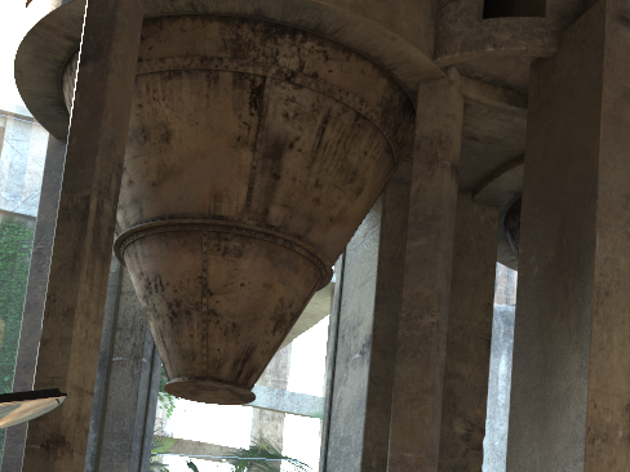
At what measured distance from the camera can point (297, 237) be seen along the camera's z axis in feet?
32.3

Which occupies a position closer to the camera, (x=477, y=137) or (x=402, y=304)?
(x=402, y=304)

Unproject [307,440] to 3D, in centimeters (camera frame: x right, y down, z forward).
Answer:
(-16, 469, 2600)

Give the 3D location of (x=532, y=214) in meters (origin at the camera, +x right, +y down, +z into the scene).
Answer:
(1.74, -0.16, 9.28)

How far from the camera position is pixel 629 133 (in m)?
8.70

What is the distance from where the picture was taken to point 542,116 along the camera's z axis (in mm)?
9530

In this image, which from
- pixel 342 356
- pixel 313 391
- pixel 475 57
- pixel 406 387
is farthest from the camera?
pixel 313 391

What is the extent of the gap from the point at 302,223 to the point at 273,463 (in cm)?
4485

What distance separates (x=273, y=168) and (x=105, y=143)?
5.09 feet

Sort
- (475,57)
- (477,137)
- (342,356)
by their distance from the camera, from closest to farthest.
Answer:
(475,57), (477,137), (342,356)

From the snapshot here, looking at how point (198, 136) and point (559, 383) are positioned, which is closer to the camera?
point (559, 383)

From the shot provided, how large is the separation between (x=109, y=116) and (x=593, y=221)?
3.64 m

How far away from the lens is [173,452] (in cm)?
5273

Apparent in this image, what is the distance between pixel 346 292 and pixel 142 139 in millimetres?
3414

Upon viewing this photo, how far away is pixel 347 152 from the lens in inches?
394

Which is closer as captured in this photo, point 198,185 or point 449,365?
point 198,185

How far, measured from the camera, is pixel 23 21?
33.6 ft

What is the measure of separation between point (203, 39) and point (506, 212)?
14.2 feet

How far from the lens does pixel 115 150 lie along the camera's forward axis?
882 centimetres

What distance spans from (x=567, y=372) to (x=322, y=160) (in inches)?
114

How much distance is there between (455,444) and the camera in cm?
1132

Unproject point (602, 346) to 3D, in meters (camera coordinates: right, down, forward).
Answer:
(2.03, 0.77, 8.03)

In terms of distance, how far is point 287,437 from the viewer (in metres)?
26.1
